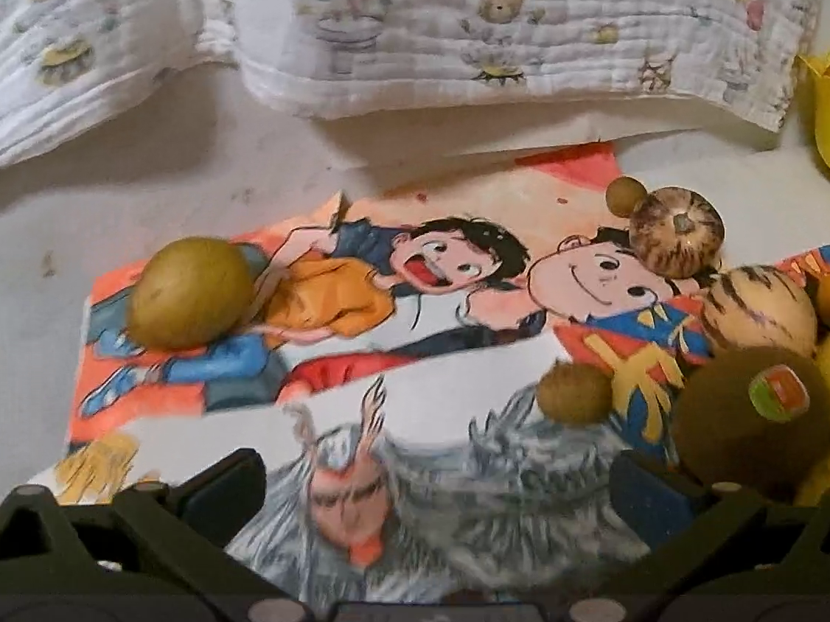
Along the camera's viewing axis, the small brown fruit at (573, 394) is 20.8 centimetres out.
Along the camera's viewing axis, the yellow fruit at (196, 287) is 24.6 centimetres out.
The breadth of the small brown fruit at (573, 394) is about 3.0 centimetres.
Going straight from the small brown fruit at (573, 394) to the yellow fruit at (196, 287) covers 17.9 centimetres.
